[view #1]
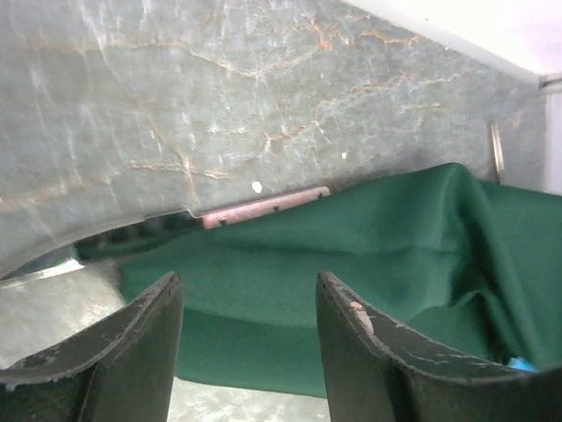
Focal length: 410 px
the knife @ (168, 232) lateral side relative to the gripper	Left.
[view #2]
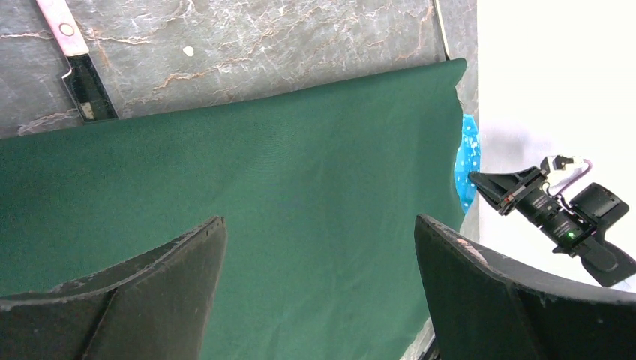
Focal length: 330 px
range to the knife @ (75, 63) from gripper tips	15.7 cm.
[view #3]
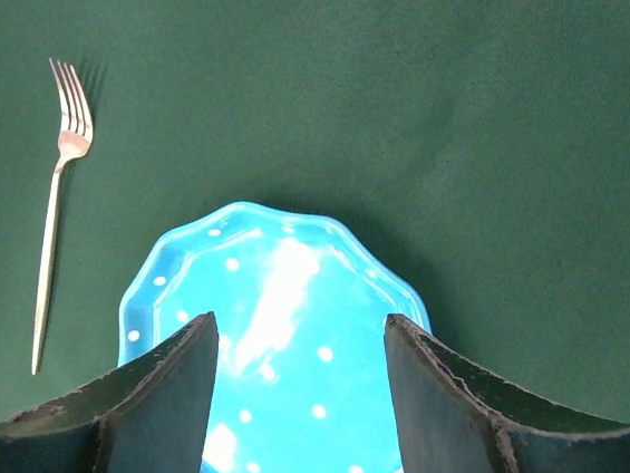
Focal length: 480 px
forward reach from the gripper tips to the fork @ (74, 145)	17.1 cm.
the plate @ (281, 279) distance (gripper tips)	10.9 cm.
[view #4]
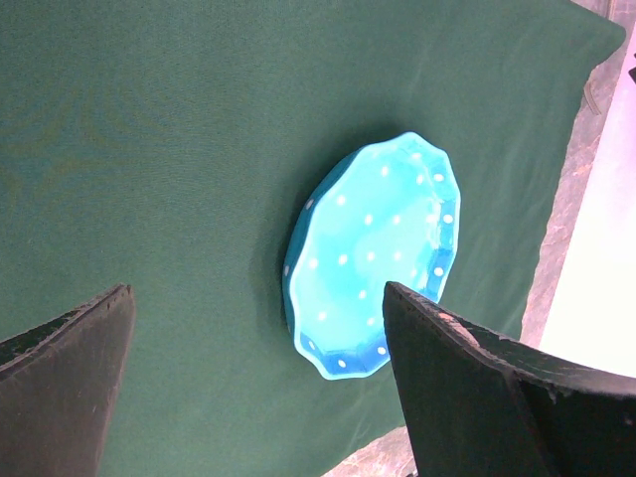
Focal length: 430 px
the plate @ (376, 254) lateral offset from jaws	Right: 9.5 cm.
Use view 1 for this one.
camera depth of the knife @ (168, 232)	24.5 cm.
